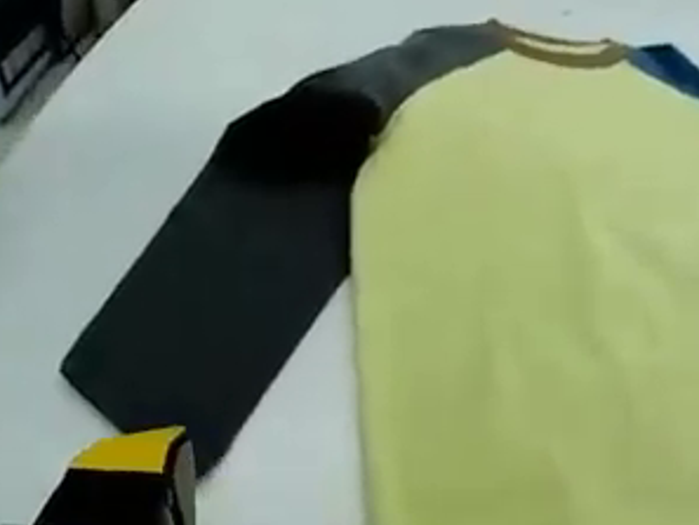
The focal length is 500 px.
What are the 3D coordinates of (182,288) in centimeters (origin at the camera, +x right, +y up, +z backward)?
(-8.0, -1.3, -23.0)

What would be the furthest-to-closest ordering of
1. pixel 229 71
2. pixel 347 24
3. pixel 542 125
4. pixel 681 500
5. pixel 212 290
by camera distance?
1. pixel 347 24
2. pixel 229 71
3. pixel 542 125
4. pixel 212 290
5. pixel 681 500

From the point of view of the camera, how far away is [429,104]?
30.1 cm

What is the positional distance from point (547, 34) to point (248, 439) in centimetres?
43.1

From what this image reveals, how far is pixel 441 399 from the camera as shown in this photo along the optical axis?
0.631ft

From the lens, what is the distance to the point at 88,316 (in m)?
0.221

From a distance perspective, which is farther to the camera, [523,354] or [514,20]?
[514,20]

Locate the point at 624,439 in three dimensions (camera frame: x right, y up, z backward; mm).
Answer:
(107, -75, -172)

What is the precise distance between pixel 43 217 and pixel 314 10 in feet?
1.035

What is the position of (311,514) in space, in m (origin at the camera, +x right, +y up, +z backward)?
(-0.018, -0.091, -0.167)

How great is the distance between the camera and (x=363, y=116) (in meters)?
0.256

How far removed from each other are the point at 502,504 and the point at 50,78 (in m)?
2.414

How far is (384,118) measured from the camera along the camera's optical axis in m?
0.268

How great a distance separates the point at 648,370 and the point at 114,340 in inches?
9.48

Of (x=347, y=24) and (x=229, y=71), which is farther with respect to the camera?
(x=347, y=24)

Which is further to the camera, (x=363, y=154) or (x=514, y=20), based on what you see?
(x=514, y=20)

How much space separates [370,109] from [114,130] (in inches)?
7.47

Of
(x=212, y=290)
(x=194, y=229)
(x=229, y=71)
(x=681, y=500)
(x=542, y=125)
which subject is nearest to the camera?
(x=681, y=500)

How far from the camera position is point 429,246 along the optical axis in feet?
0.789

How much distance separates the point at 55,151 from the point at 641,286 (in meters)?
0.377

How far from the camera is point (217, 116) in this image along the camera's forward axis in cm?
32.2

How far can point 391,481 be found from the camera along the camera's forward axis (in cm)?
17.2

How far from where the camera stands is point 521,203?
25.9 cm
